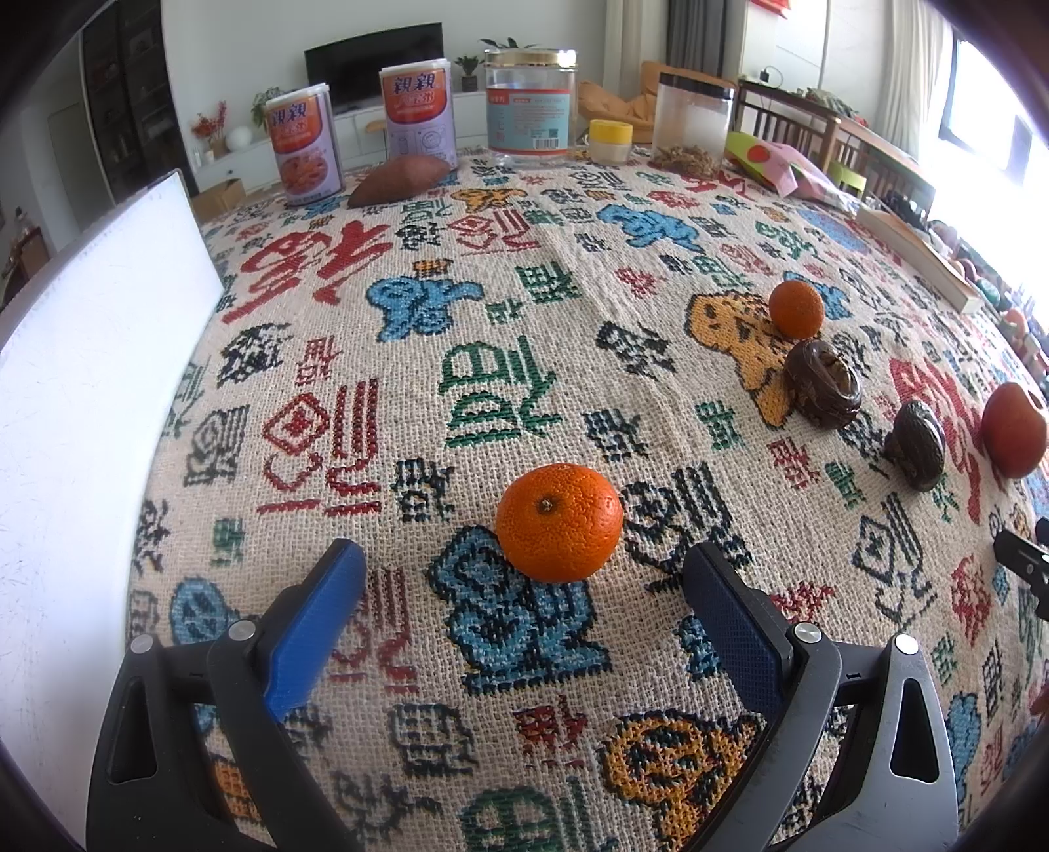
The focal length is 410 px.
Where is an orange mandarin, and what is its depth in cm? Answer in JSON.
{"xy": [559, 523], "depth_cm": 9.6}
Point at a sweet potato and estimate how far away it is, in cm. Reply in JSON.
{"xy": [402, 181], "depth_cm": 26.8}
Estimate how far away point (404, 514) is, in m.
0.123
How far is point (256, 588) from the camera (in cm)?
10.4
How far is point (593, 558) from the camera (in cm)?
9.6
